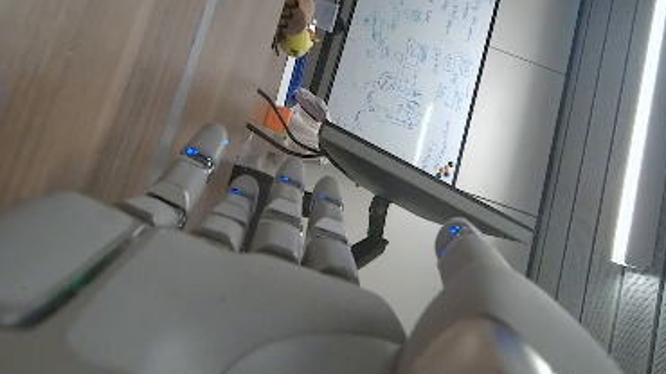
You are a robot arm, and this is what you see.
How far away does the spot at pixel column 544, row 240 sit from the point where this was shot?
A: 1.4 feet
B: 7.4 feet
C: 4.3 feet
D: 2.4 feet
B

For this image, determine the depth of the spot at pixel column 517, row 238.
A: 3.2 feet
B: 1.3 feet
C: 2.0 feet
C

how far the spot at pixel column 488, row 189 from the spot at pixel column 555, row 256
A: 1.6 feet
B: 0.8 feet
A

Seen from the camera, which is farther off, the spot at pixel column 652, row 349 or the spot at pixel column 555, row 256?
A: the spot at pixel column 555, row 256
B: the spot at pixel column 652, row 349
A

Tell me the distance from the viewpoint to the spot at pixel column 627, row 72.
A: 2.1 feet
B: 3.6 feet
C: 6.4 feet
C

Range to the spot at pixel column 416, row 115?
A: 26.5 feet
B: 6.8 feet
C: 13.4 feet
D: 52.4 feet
B

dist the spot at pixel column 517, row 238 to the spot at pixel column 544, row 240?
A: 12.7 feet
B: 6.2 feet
B

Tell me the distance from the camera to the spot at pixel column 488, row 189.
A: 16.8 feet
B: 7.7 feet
B

